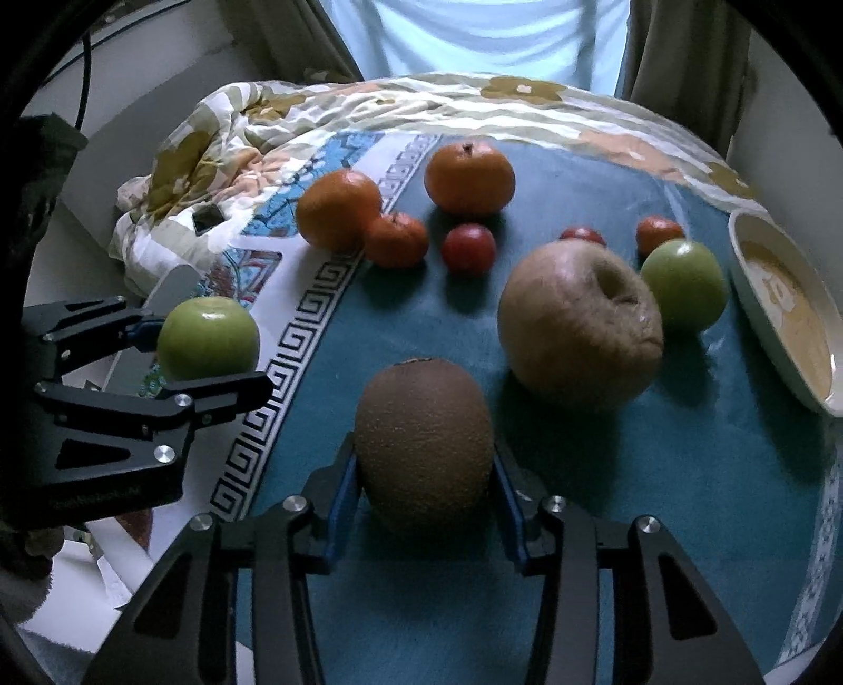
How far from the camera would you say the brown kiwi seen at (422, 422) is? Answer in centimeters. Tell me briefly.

The estimated depth of the brown kiwi seen at (422, 422) from the camera is 9.0 centimetres.

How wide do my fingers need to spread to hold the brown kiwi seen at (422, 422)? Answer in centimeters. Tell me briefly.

The real width of the brown kiwi seen at (422, 422) is roughly 4.2 centimetres.

